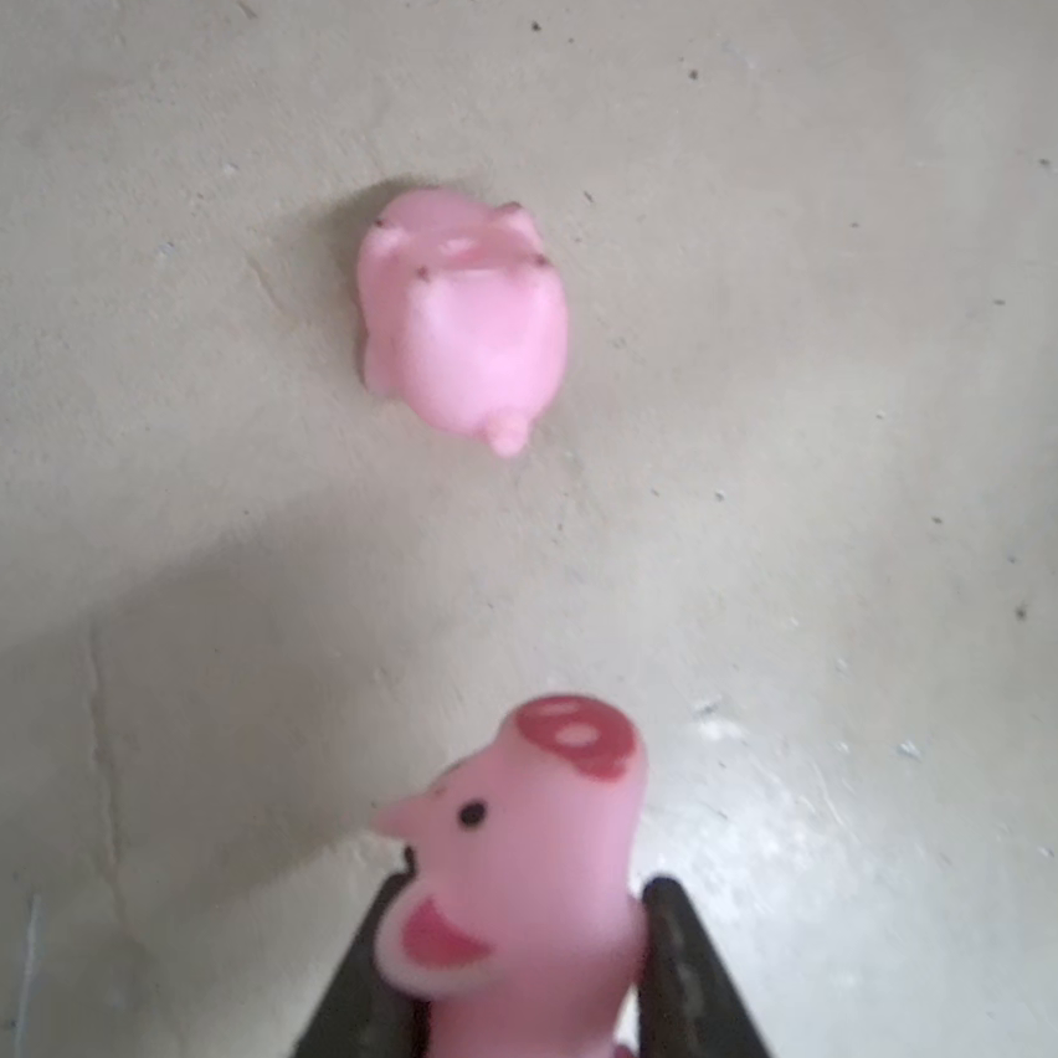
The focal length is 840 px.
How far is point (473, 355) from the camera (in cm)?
12.1
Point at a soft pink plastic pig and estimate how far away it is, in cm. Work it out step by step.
Location: (508, 938)
Edges: (374, 947), (643, 947)
Span in pixels = 643 - 374 = 269 px
Physical span ~ 2.6 cm
Depth = focal length * physical span / span in pixels = 840 * 2.6 / 269 = 8.1 cm
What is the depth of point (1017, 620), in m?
0.176
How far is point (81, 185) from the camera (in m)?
0.147
